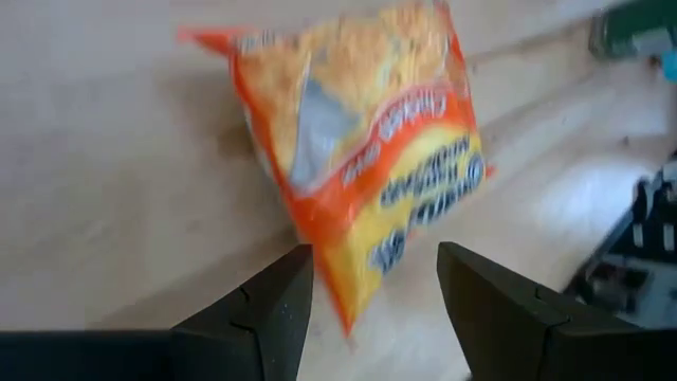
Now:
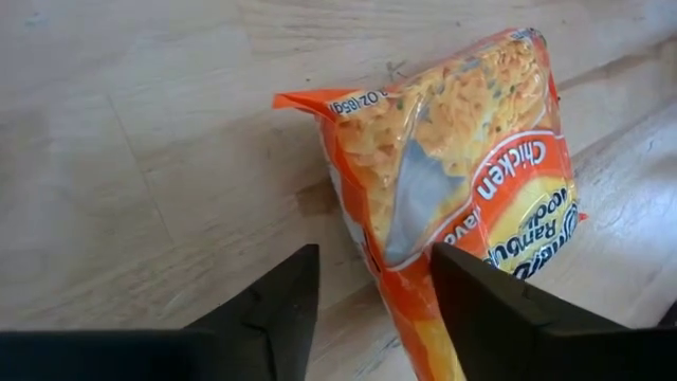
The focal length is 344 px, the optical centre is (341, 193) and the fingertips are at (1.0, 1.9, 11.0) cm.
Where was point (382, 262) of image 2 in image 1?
[287, 187]
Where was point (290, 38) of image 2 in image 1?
out of view
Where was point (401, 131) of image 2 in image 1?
[298, 68]
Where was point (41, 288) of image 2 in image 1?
out of view
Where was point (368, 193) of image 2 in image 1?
[270, 121]
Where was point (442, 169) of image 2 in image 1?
[342, 108]
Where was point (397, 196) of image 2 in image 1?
[299, 128]
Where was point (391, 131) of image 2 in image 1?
[288, 67]
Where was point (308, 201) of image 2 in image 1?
[228, 145]
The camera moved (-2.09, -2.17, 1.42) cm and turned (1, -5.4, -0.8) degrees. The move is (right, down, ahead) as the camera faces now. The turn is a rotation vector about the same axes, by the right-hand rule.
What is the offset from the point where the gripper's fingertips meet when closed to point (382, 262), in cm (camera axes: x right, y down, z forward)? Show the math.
In image 1: (287, 187)
Lens distortion: small
Corrected for the turn = (287, 187) rotated by (-1, 5.4, 0.8) degrees = (320, 193)
Shift in y = 193 − 262 = -69 px
Pixels from centre = 193 − 193 = 0 px
Depth = (focal length × move down − pixels from centre × move ahead) ÷ shift = (344 × (-2.17) − 0 × 1.42) ÷ (-69) = (-746.48 − 0) ÷ (-69) = -746.48 ÷ (-69) = 10.8 cm
Right of the camera = (x − centre x) × depth ÷ focal length = (382 − 341) × 10.8 ÷ 344 = 1.3 cm
Down from the camera = (y − centre y) × depth ÷ focal length = (262 − 193) × 10.8 ÷ 344 = 2.2 cm
Offset = (right, down, depth) − fingertips = (1.3, 2.2, 10.8) − (1.0, 1.9, 11.0) = (0.3, 0.3, -0.2) cm
Is that point where the fingertips would close? yes
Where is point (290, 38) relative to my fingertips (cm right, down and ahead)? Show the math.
In image 1: out of view, so can't triangulate
Depth by eye ≈ 12.6 cm
Right of the camera = (x − centre x) × depth ÷ focal length = (290 − 341) × 12.6 ÷ 344 = -1.9 cm
Down from the camera = (y − centre y) × depth ÷ focal length = (38 − 193) × 12.6 ÷ 344 = -5.7 cm
Offset = (right, down, depth) − fingertips = (-1.9, -5.7, 12.6) − (1.0, 1.9, 11.0) = (-2.9, -7.6, 1.6) cm
Is that point where the fingertips would close? no
